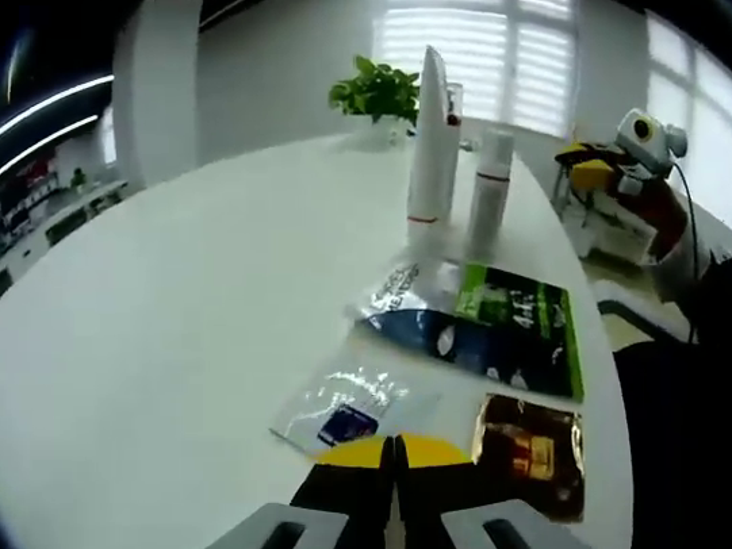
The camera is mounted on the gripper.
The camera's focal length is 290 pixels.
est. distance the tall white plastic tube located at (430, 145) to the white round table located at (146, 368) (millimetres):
270
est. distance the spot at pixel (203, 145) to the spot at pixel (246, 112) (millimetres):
624
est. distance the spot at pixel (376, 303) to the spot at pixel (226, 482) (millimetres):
142
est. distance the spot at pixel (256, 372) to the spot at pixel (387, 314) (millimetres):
89
